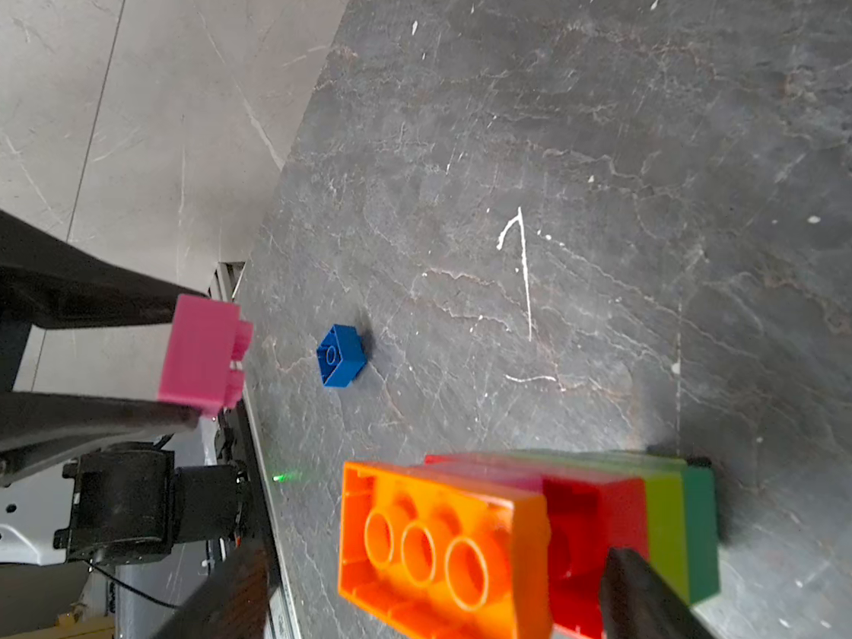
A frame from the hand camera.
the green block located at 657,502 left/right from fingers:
55mm right.
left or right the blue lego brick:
Left.
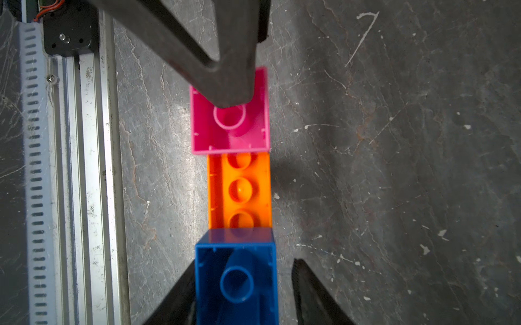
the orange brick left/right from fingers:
7mm left.
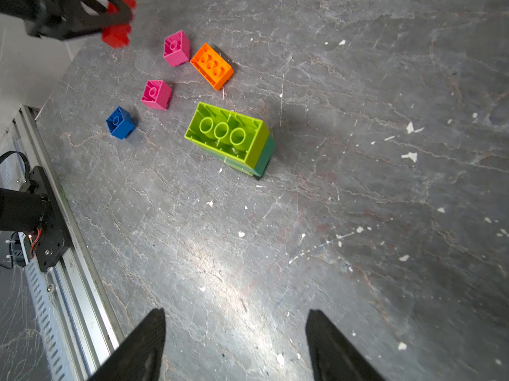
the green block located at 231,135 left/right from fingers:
8mm left.
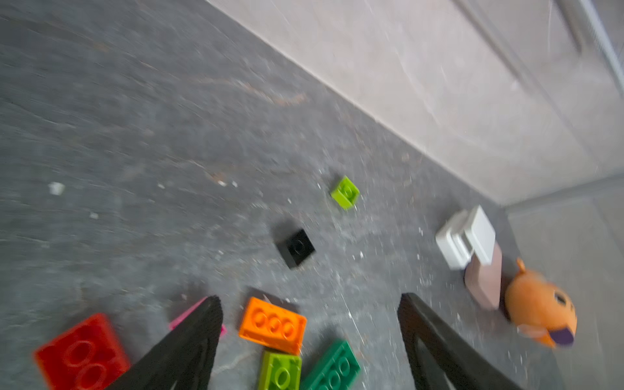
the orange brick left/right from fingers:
39mm left.
